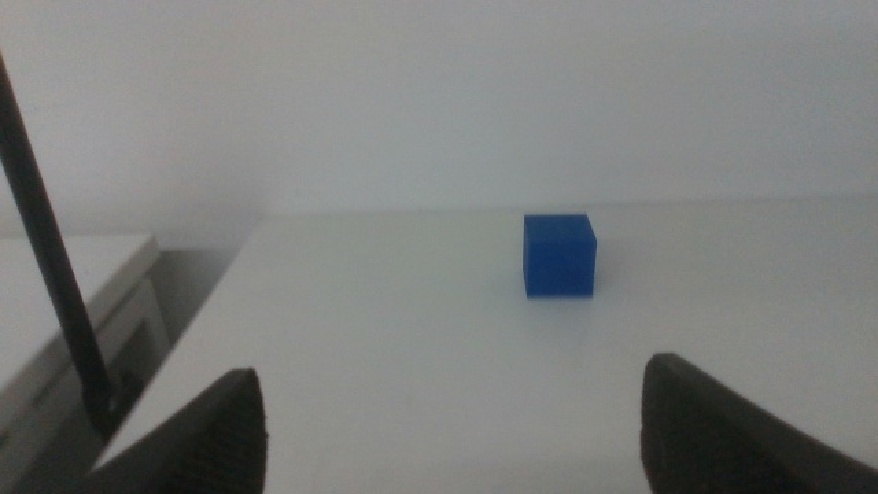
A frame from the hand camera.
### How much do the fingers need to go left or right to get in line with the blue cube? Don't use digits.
Nine centimetres right.

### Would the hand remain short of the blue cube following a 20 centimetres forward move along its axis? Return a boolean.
True

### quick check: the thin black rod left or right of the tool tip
Left.

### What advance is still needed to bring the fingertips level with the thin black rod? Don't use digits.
Twenty-nine centimetres.

